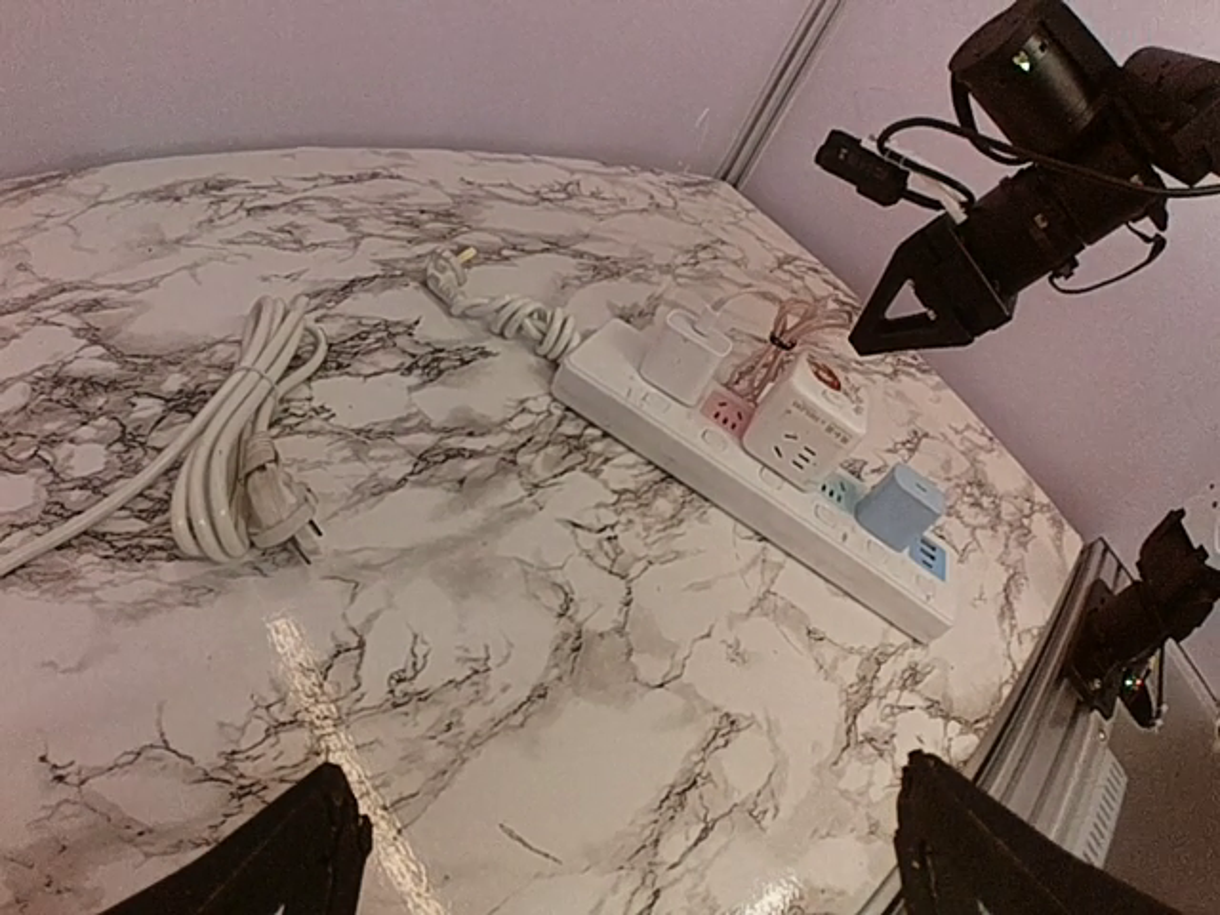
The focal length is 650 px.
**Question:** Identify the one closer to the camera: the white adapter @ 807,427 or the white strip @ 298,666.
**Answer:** the white strip

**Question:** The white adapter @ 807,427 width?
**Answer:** about 6.1 cm

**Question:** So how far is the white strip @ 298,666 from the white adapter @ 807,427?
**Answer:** about 29.9 cm

